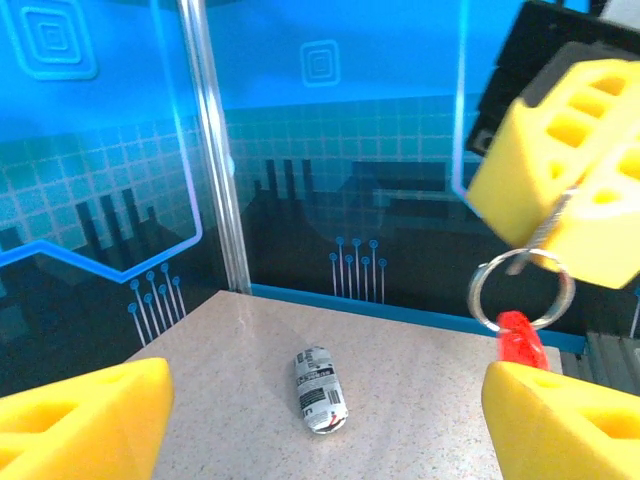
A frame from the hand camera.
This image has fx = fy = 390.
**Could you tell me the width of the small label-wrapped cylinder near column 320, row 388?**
6.2 cm.

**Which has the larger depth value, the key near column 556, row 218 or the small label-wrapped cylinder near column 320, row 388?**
The small label-wrapped cylinder.

